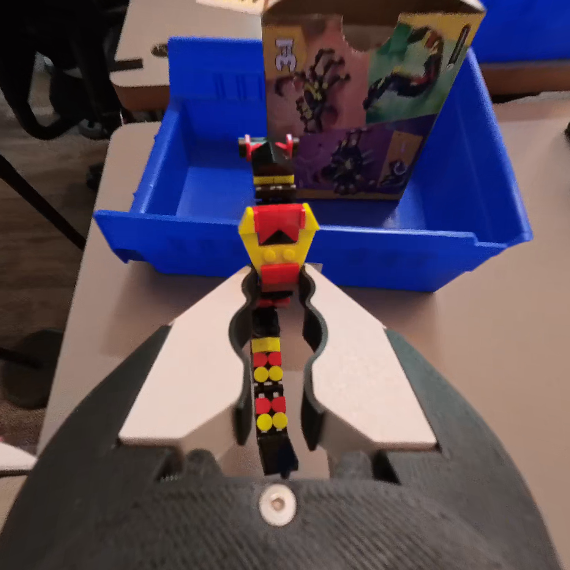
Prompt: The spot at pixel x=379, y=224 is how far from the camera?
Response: Its depth is about 12.6 inches.

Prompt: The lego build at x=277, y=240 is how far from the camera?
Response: Its depth is about 4.8 inches.

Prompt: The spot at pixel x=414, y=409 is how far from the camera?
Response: Its depth is about 2.7 inches.

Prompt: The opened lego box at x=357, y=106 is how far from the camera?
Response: Its depth is about 9.7 inches.

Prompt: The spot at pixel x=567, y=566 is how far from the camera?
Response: Its depth is about 7.8 inches.

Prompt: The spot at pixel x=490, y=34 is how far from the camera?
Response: Its depth is about 14.8 inches.

